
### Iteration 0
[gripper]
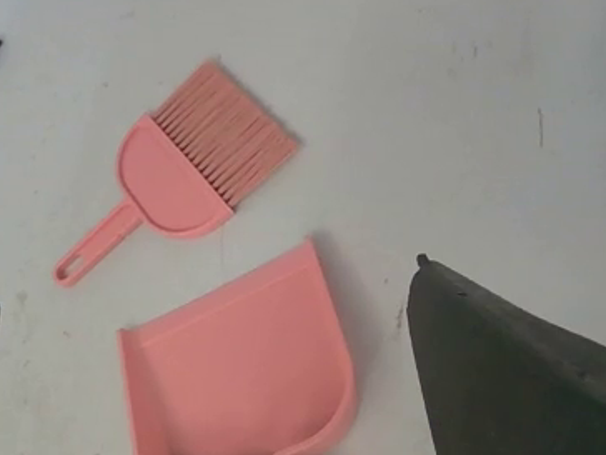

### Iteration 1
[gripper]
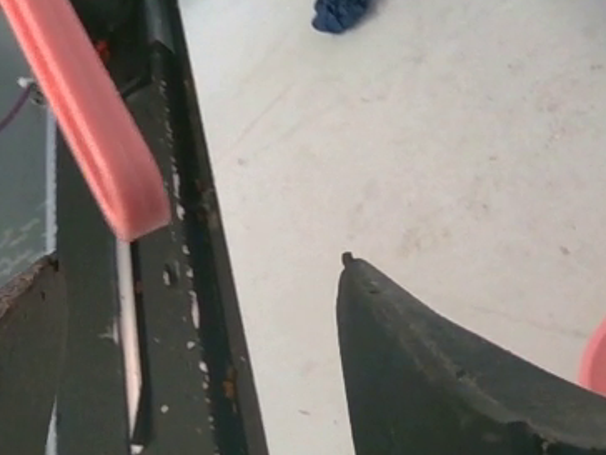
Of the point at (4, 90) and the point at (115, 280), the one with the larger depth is the point at (4, 90).
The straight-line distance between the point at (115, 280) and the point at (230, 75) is 16.3 cm.
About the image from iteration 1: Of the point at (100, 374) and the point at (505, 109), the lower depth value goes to the point at (505, 109).
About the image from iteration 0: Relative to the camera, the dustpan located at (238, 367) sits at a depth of 43.9 cm.
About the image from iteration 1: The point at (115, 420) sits 42.1 cm from the camera.
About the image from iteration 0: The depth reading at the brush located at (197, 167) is 50.8 cm.
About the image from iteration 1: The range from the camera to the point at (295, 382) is 37.4 cm.
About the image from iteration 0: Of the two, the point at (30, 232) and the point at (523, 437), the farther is the point at (30, 232).
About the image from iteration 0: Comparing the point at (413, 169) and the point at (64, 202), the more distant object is the point at (64, 202).
